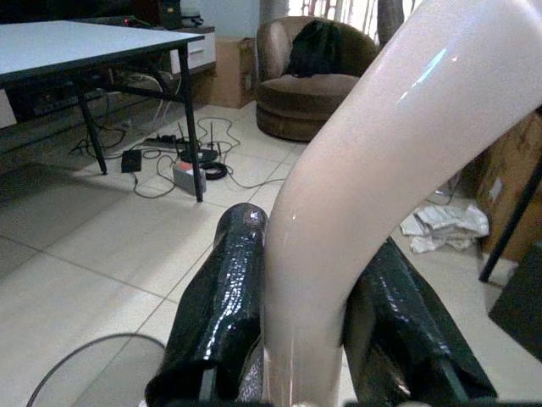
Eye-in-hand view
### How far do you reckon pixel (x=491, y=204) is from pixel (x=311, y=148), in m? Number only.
1.452

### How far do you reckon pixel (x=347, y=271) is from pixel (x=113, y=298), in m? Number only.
1.093

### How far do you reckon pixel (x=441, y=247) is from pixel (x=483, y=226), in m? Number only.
0.154

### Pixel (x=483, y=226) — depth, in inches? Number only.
47.2

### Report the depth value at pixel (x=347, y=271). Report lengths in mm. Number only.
65

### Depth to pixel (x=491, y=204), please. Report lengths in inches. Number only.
50.1

